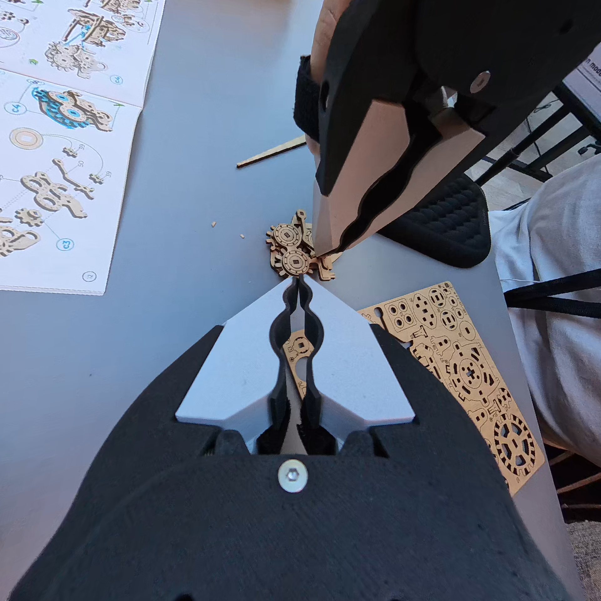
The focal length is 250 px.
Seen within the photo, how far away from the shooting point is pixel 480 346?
8.96 inches

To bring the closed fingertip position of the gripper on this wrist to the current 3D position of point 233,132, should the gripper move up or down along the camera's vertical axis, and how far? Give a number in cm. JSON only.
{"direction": "up", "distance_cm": 13.0}

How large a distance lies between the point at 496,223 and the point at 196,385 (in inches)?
17.10

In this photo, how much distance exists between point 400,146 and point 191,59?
24.4cm

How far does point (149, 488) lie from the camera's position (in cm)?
4.9

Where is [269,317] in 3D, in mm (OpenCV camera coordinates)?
(-12, 7, 100)

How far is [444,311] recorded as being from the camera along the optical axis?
22.7 cm

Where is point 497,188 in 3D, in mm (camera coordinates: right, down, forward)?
(1468, -832, 1881)

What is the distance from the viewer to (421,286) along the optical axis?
9.08 inches

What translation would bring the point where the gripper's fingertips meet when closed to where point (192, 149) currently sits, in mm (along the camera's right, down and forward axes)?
(-84, -104, 44)

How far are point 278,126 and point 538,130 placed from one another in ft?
2.763

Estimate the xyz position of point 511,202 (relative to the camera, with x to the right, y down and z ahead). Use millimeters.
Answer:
(1561, -723, 1865)

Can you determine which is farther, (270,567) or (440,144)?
(440,144)

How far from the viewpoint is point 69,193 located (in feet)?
0.502

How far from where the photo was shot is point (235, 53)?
9.87 inches

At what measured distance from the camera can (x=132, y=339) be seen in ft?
0.462

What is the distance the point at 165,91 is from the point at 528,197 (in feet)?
8.669

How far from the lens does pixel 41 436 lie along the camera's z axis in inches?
4.56

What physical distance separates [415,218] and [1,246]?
0.285 metres

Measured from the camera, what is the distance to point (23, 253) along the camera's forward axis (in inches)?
5.37

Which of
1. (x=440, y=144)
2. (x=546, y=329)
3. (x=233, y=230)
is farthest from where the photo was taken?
(x=546, y=329)

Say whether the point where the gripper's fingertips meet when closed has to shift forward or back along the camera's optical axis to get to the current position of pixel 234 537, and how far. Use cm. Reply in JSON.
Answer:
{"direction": "back", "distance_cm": 11.0}

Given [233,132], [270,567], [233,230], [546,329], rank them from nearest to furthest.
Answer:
[270,567] → [233,230] → [233,132] → [546,329]

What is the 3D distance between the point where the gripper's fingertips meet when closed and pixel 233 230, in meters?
0.069

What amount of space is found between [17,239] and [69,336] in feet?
0.203

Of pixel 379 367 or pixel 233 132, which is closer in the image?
pixel 379 367

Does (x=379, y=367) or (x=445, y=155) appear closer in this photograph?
(x=379, y=367)
